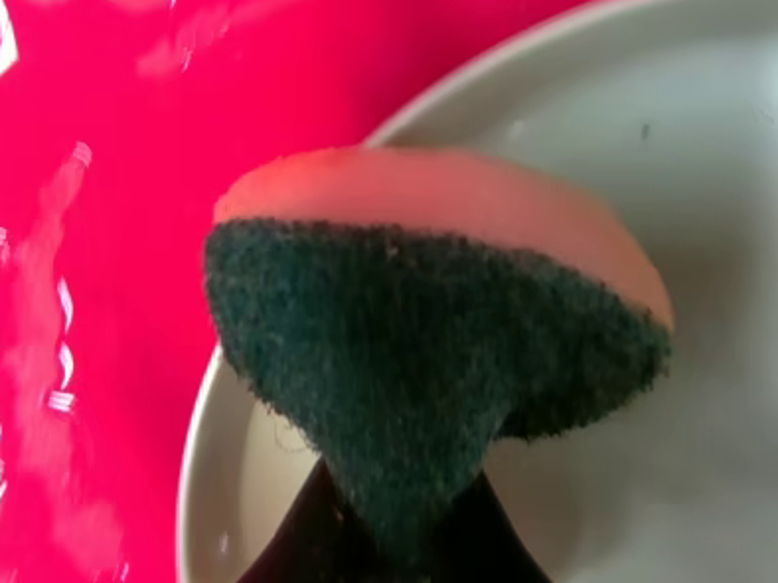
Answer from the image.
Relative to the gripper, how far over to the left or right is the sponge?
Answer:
right 0.2 in
